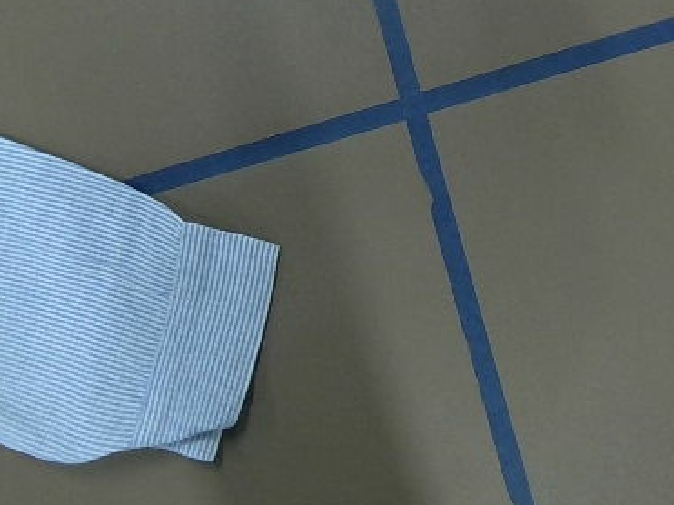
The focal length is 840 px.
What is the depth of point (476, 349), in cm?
37.4
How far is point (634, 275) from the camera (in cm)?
36.8
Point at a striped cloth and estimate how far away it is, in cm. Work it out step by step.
Position in the image: (26, 304)
Edge pixels: (26, 451), (56, 158)
Size in pixels = sqrt((56 - 26)**2 + (451 - 158)**2) = 295 px
Actual size ~ 13.5 cm
Distance from the camera = focal length * actual size / size in pixels = 840 * 13.5 / 295 = 38.4 cm
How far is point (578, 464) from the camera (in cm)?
37.0
